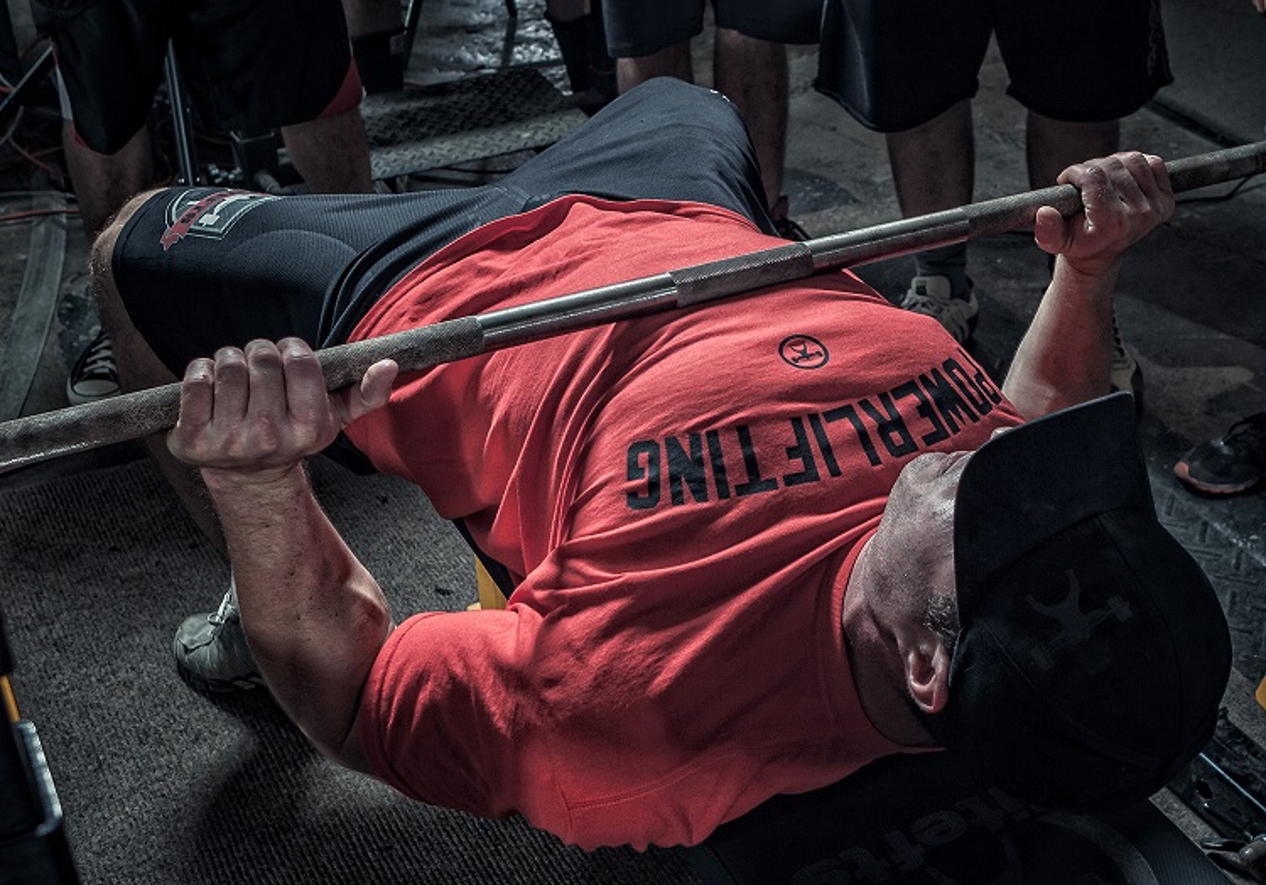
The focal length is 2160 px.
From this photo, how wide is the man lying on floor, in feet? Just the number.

1.8

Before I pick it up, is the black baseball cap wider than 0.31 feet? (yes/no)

Yes

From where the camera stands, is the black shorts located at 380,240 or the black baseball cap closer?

black baseball cap

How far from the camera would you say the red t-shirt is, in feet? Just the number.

5.1

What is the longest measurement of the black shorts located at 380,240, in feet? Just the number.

1.9

